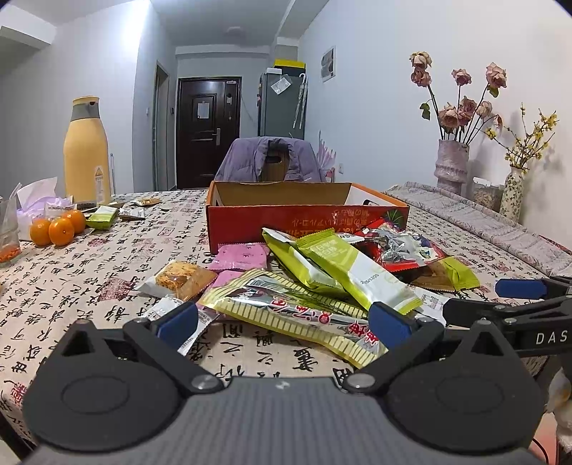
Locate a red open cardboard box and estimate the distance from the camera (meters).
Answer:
[304, 218], 0.380 meters

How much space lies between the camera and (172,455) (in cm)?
3.3

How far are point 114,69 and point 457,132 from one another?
3.090 metres

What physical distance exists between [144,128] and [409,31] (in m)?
2.942

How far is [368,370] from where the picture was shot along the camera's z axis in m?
0.063

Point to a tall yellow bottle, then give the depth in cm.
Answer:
[85,167], 52.2 cm

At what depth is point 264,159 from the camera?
1354 mm

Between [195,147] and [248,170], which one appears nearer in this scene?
[248,170]

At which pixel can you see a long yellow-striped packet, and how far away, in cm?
(293, 315), 19.9 cm

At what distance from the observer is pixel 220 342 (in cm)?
20.7

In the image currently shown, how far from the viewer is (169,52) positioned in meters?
3.223

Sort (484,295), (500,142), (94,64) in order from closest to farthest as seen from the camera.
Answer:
(484,295)
(500,142)
(94,64)

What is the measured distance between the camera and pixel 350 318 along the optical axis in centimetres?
19.4

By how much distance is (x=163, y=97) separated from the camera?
3476 millimetres

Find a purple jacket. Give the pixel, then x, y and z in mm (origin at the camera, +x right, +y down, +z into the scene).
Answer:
(243, 158), at (-213, -422, 1352)

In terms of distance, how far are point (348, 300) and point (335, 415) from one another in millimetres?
222

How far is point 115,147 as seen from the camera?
2.327 metres

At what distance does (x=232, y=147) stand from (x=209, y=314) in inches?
50.82

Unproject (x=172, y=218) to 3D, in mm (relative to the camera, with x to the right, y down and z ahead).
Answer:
(-232, -42, 525)

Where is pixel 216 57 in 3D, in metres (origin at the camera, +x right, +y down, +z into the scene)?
(-1.232, -3.294, 3.941)

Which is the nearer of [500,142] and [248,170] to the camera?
[500,142]
